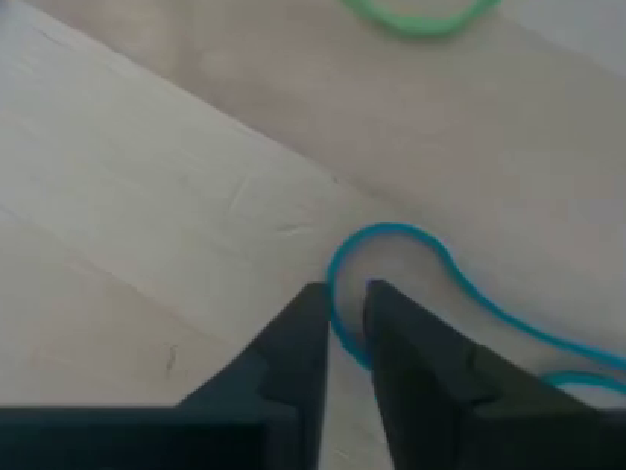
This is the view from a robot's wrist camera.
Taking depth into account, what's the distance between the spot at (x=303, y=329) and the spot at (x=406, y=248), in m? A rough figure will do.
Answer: About 0.03 m
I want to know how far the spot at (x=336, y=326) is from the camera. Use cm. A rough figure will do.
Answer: About 10 cm
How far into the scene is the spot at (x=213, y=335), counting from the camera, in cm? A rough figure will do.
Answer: About 10 cm
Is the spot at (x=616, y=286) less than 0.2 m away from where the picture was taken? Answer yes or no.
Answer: Yes
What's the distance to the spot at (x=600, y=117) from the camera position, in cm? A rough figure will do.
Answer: About 9 cm
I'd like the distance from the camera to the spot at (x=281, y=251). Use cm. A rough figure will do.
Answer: About 10 cm
